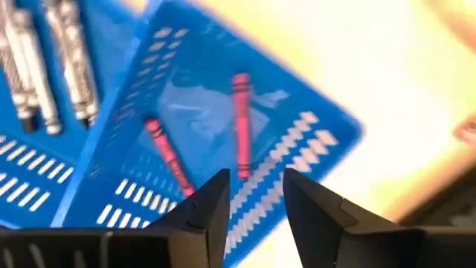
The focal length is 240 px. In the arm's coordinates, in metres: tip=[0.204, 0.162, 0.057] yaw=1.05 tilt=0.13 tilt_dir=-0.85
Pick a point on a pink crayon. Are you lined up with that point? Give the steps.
Pink crayon: at (240, 81)
Going straight down, the gripper lands at: (256, 117)
Gap right in the picture ≈ -0.011 m
Gap up in the picture ≈ 0.026 m
Picture right, in the arm's axes = (cos(yaw), sin(yaw)) = (cos(1.05), sin(1.05)) = (0.498, 0.867)
Picture up, in the arm's axes = (-sin(yaw), cos(yaw)) = (-0.867, 0.498)
Move = gap right · picture right + gap up · picture up = -0.011 · (0.498, 0.867) + 0.026 · (-0.867, 0.498) = (-0.028, 0.003) m
New position = tip + move = (0.204, 0.162) + (-0.028, 0.003) = (0.176, 0.165) m
Length of the move = √((-0.028)² + 0.003²) = 0.028 m
Lined up (within 0.02 m)? 0.028 ≥ 0.02, so no
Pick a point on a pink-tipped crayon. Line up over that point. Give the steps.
Pink-tipped crayon: at (154, 129)
Going straight down, the gripper lands at: (256, 117)
Gap right in the picture ≈ -0.072 m
Gap up in the picture ≈ -0.008 m
Picture right, in the arm's axes = (cos(yaw), sin(yaw)) = (cos(1.05), sin(1.05)) = (0.498, 0.867)
Picture up, in the arm's axes = (-sin(yaw), cos(yaw)) = (-0.867, 0.498)
Move = gap right · picture right + gap up · picture up = -0.072 · (0.498, 0.867) + (-0.008) · (-0.867, 0.498) = (-0.029, -0.066) m
New position = tip + move = (0.204, 0.162) + (-0.029, -0.066) = (0.175, 0.096) m
Length of the move = √((-0.029)² + (-0.066)²) = 0.072 m
Lined up before moving (within 0.02 m)? 0.072 ≥ 0.02, so no
